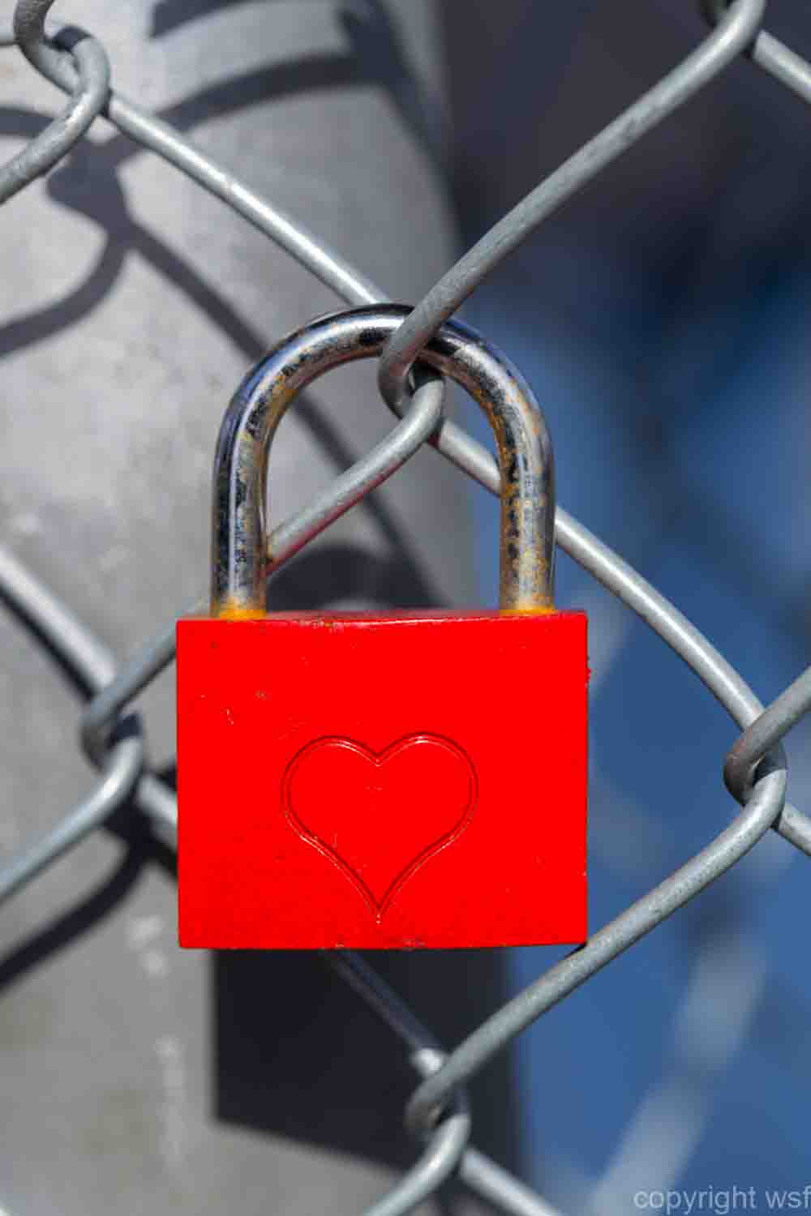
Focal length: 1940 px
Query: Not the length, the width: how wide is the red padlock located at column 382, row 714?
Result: 4.0 cm
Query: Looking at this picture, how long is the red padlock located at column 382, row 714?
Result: 6.3 cm
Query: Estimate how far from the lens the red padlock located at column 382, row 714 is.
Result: 18.8 cm
